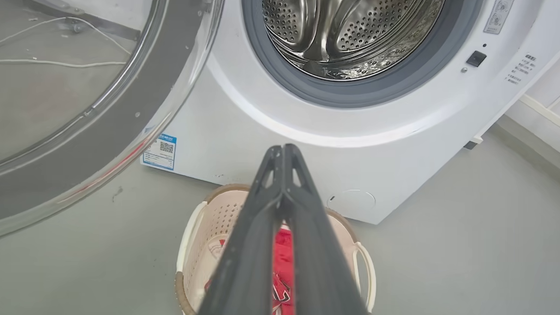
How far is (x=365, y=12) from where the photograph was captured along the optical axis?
68.3 cm

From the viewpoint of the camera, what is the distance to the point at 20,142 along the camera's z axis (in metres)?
0.225

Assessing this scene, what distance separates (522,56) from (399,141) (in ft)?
0.748

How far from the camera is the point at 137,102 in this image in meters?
0.299

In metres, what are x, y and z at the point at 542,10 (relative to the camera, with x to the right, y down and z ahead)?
(0.360, -0.201, 0.323)

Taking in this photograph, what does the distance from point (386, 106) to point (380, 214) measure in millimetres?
320

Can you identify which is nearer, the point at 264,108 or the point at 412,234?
the point at 264,108

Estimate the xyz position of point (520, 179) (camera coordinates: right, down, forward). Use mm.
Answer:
(1146, 106, 1217)

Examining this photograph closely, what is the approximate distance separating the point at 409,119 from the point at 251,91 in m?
0.298

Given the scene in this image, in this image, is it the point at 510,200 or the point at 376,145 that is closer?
the point at 376,145

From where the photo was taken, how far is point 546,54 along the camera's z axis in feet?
1.195

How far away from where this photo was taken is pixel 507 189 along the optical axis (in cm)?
110.9

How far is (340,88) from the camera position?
1.575 feet

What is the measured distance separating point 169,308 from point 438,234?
0.748 metres

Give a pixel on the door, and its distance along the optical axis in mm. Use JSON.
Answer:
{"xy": [121, 111], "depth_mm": 292}

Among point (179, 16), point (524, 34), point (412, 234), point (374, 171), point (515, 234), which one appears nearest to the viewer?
point (179, 16)

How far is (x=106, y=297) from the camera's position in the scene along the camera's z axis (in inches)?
18.36

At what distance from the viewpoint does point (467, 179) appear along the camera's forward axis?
1.063 m
